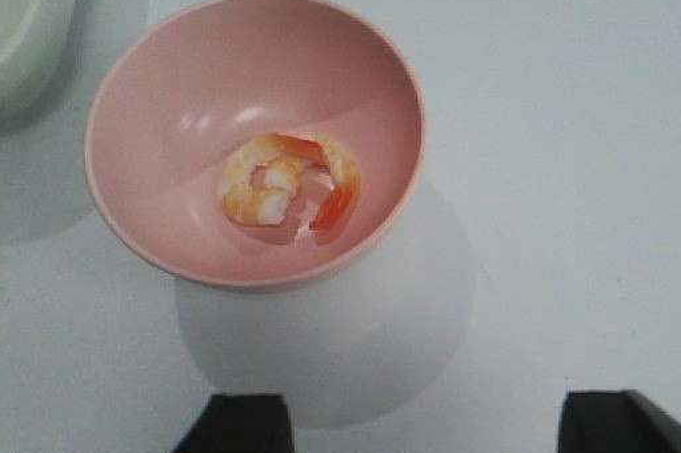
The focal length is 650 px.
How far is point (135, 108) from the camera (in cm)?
27.8
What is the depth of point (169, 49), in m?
0.284
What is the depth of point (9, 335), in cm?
29.4
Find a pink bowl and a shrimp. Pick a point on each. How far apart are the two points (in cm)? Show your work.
Pink bowl: at (241, 67), depth: about 30.3 cm
Shrimp: at (259, 185), depth: about 30.2 cm
Gap across the image: about 5.5 cm
Depth gap = 30.3 - 30.2 = 0.1 cm
Distance = sqrt(gap across the image^2 + depth gap^2) = sqrt(5.5^2 + 0.1^2) = 5.5 cm
